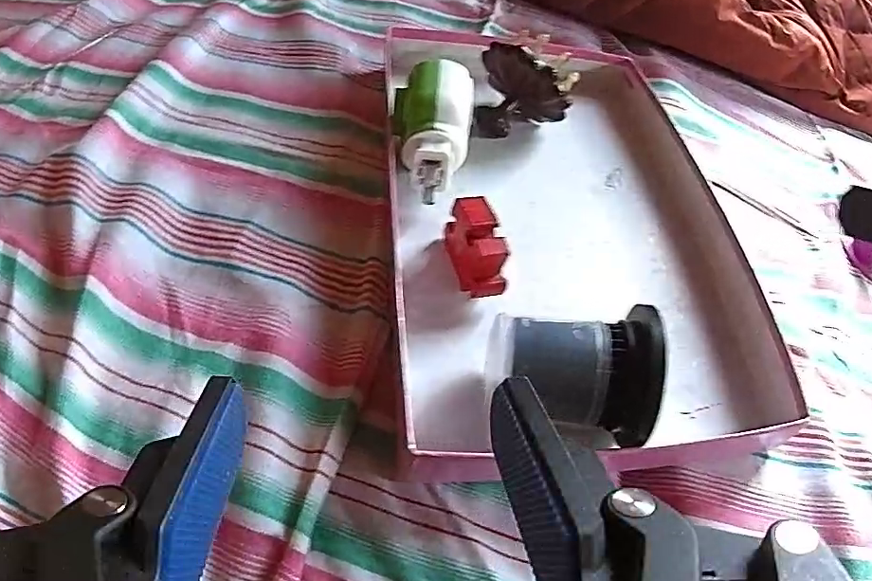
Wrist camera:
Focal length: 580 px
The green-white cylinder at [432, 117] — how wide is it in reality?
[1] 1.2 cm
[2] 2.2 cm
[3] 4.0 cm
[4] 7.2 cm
3
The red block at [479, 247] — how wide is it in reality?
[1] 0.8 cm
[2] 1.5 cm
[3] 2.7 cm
3
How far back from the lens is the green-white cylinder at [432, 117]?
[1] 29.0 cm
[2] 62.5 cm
1
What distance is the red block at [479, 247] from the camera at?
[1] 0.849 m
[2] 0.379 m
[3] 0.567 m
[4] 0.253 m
4
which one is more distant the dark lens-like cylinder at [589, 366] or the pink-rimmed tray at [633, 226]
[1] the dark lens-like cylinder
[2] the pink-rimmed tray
2
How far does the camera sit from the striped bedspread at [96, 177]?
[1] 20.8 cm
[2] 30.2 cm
2
